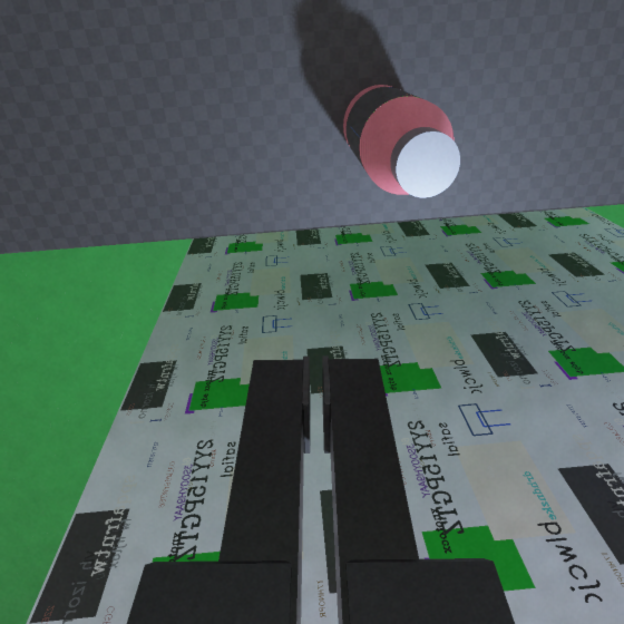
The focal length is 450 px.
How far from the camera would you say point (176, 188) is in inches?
12.84

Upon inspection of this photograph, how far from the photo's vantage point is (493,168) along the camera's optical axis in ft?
1.094

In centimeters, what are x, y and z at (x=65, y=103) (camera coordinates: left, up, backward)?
(16.1, 13.7, -29.3)

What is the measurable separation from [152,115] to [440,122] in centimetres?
19.1

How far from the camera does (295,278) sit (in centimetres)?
86.4

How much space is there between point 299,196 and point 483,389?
0.373 m

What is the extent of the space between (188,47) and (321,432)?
1.310 feet

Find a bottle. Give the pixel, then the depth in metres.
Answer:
[401,142], 0.209 metres

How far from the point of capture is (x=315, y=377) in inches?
23.93

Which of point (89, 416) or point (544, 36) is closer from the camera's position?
point (544, 36)

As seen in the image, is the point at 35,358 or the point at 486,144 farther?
the point at 35,358

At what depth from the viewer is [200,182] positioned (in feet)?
1.066

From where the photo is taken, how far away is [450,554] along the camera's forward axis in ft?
1.286

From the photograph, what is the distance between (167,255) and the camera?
4.065 ft

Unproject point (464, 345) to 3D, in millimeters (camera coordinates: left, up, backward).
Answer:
(-220, -49, -647)

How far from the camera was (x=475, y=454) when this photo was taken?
483 mm

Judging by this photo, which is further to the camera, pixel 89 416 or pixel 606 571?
pixel 89 416

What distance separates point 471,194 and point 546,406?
32.2 cm
